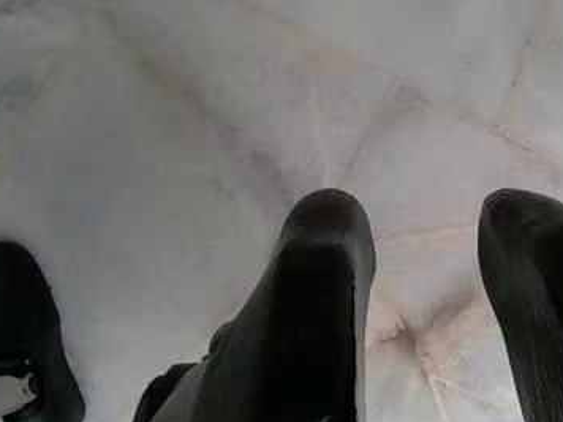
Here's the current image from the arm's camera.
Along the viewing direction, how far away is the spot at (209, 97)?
645 millimetres.
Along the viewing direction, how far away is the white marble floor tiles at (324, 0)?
633 millimetres.
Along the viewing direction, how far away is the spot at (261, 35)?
639 millimetres.
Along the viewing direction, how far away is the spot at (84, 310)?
658 millimetres.
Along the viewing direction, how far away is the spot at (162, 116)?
649 millimetres.
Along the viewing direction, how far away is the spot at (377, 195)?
629 millimetres.
